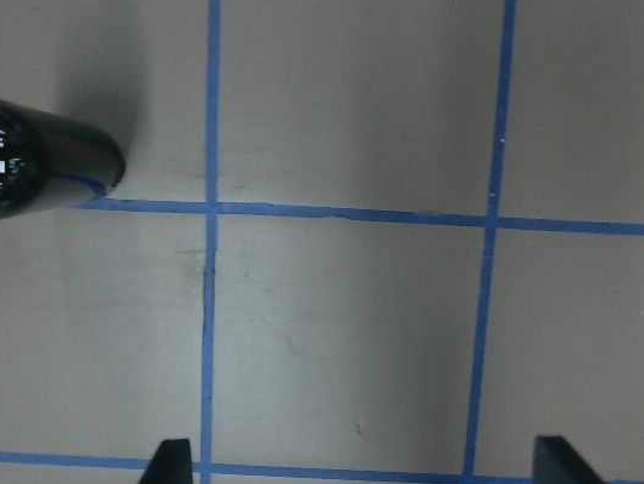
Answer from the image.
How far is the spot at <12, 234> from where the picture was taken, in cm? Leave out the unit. 47.8
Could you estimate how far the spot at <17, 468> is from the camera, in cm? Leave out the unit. 50.6
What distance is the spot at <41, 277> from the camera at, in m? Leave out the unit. 0.483
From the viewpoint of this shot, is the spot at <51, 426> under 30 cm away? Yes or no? No
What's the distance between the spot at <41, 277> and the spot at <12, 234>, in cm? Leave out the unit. 4.4
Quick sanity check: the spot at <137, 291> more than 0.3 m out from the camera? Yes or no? Yes
